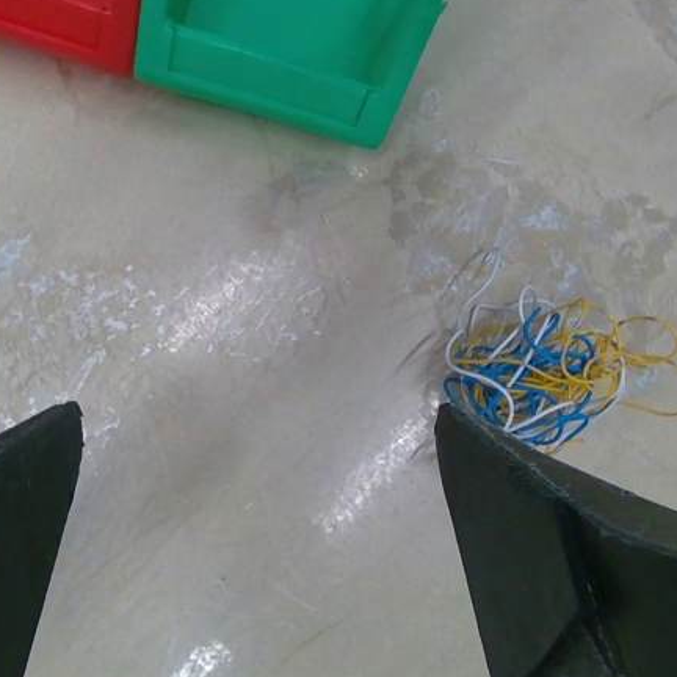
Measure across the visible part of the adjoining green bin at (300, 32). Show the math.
True size ≈ 12.2 cm
Edges: (141, 13), (426, 45)
Apparent size = √((426 - 141)² + (45 - 13)²) = 287 px
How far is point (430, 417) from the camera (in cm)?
30.8
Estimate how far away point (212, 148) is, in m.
0.31
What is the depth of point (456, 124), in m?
0.33
